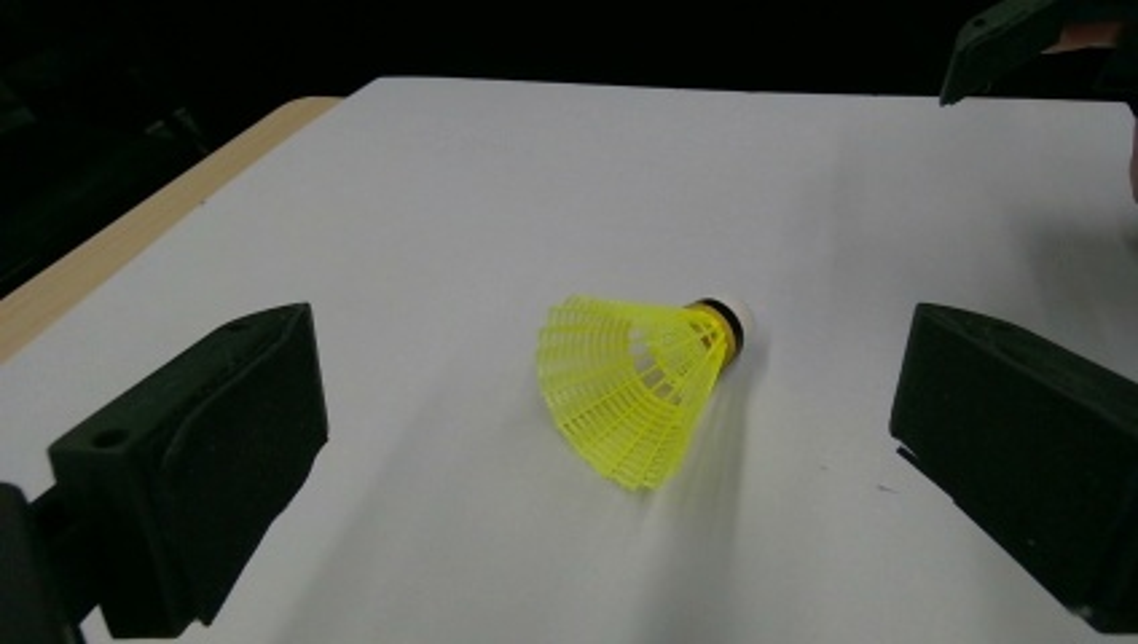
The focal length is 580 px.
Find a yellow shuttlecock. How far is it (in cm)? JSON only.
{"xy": [634, 355], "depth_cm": 22.6}
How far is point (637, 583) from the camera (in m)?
0.176
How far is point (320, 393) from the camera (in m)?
0.092
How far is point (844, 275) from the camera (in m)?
0.260
